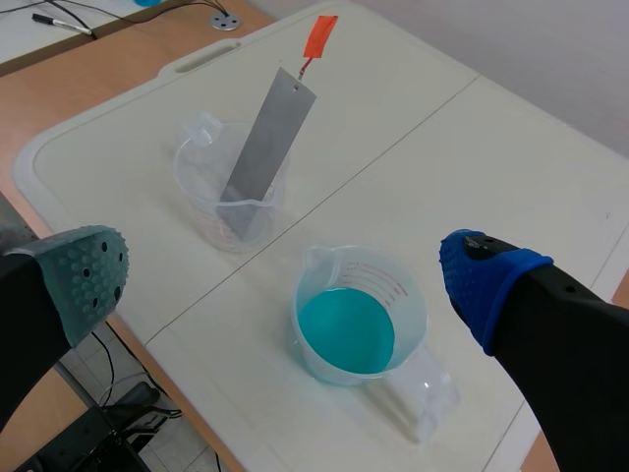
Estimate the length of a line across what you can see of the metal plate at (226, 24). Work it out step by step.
Real span ~ 7.1 cm
Edge pixels: (210, 19), (239, 24)
Span in pixels = sqrt((239 - 210)**2 + (24 - 19)**2) = 29 px
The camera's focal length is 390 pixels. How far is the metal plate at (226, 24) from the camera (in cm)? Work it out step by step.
Distance from the camera = focal length * real span / span in pixels = 390 * 7.1 / 29 = 95.5 cm
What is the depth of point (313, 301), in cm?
31.9
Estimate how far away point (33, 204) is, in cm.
36.6
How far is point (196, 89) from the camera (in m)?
0.47
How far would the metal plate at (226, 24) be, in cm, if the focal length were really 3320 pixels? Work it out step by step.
Distance from the camera = focal length * real span / span in pixels = 3320 * 7.1 / 29 = 812.8 cm
